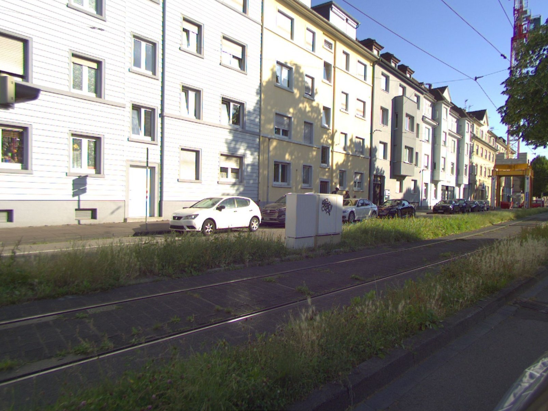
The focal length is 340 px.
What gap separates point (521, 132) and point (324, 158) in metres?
13.5

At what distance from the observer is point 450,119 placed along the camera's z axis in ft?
148

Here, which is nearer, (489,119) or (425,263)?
(425,263)

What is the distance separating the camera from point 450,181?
161 feet

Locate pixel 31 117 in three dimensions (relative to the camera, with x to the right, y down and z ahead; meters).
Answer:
(-8.49, -2.97, 11.61)

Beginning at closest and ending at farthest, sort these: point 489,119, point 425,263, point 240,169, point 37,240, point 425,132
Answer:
point 425,263
point 37,240
point 240,169
point 425,132
point 489,119

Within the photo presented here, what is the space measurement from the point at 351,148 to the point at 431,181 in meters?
19.9

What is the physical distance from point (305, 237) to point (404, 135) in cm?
2857

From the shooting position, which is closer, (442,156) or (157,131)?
(157,131)

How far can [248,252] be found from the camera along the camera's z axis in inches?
287

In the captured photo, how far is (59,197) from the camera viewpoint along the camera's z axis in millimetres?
12364

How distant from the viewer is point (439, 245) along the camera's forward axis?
11479mm

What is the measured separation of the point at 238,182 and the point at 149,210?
533cm

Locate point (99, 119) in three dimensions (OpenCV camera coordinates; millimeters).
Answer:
(-6965, -3327, 13323)

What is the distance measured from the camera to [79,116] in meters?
12.7

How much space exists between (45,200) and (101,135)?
3.18 meters

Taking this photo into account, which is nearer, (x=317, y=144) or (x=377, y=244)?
(x=377, y=244)

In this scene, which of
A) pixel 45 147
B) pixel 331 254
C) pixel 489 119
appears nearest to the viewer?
pixel 331 254

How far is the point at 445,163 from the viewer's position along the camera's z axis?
44.9 metres

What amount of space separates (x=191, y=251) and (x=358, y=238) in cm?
574

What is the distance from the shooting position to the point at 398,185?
36.1m

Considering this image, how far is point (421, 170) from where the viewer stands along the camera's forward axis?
40.2 meters

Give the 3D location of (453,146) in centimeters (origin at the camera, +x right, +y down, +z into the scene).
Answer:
(2562, -812, 4943)
